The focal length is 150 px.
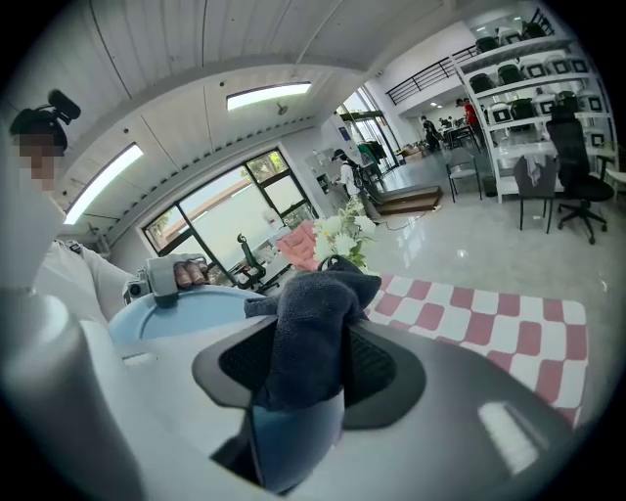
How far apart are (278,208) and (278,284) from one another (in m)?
1.668

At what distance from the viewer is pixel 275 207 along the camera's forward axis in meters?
3.228

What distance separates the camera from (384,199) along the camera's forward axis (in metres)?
3.032

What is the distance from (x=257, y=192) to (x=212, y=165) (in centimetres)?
108.9

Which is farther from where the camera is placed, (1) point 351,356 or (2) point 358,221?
(2) point 358,221

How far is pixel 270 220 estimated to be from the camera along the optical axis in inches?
108.79

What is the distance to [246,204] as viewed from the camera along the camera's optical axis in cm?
298.8

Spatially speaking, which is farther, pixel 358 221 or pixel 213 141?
pixel 213 141

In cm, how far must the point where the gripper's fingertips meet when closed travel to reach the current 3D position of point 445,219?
252.9

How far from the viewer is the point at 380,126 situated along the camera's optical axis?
4.245m

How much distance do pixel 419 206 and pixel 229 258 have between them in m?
3.777

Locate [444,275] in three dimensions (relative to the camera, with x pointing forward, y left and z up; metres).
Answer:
(1.141, -1.314, -0.288)

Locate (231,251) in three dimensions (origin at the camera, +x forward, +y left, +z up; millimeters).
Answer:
(2904, 1661, -125)

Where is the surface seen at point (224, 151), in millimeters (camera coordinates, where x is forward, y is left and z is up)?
(2428, 1719, 1905)

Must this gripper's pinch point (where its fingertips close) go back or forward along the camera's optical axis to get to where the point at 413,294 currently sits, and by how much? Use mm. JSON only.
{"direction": "forward", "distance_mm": 306}

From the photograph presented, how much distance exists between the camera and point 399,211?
8.349ft

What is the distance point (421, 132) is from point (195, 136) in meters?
6.466

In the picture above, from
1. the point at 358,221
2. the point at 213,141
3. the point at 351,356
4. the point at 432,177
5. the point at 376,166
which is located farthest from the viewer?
the point at 376,166

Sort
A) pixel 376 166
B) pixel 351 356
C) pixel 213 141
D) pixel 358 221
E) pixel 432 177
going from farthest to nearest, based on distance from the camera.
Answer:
pixel 376 166 → pixel 432 177 → pixel 213 141 → pixel 358 221 → pixel 351 356

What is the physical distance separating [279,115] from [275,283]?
11.335 feet

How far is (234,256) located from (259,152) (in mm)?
2387

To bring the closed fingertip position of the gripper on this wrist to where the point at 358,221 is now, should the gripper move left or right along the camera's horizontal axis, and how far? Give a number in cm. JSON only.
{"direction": "right", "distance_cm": 13.4}

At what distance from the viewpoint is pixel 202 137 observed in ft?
5.705

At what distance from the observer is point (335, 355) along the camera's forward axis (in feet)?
0.283

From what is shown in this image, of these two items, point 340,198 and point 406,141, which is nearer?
point 340,198

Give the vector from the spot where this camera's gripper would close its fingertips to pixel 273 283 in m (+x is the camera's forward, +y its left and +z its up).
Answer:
(2.763, 0.731, -0.694)

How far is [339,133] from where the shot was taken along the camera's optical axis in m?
3.536
